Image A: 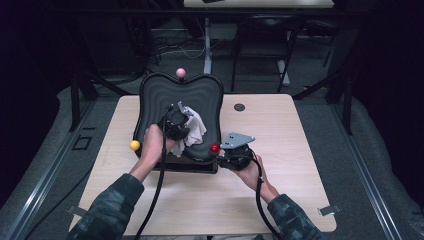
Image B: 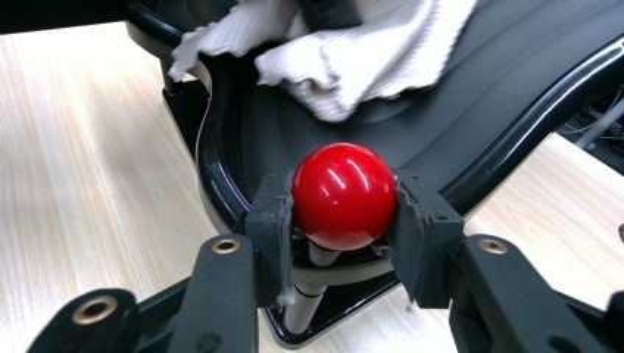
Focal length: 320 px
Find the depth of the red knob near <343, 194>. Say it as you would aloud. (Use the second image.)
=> Eighty-four millimetres.
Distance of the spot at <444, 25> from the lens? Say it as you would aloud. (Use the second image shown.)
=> One hundred forty-six millimetres.
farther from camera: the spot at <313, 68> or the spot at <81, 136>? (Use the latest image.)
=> The spot at <81, 136>.
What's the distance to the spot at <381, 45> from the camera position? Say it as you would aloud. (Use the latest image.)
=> One hundred forty-four millimetres.
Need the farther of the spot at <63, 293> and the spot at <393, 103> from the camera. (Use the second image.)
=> The spot at <63, 293>.
